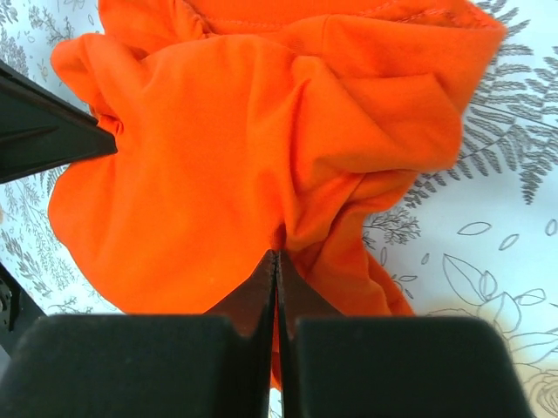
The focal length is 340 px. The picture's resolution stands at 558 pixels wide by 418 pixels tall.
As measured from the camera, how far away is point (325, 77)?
0.423ft

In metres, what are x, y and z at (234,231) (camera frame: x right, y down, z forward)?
(-0.021, 0.009, 0.161)

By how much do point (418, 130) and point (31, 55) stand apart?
33.3 cm

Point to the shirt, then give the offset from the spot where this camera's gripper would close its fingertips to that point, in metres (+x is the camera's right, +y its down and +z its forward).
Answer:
[227,174], offset (-0.022, -0.037, 0.007)

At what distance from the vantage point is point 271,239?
146 millimetres

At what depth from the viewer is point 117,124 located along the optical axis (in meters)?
0.217

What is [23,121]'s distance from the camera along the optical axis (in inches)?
7.71

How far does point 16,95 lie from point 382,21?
0.635ft

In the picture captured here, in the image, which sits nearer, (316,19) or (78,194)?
(316,19)

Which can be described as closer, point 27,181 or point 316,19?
point 316,19

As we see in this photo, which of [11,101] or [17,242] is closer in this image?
[11,101]

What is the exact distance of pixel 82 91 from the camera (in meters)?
0.205

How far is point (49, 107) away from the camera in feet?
0.655

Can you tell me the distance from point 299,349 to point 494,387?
0.058 feet

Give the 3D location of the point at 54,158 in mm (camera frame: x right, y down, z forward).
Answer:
(-141, -35, 213)

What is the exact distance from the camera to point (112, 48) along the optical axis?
17.4 cm

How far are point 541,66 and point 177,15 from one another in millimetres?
166

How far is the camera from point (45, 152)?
0.210m
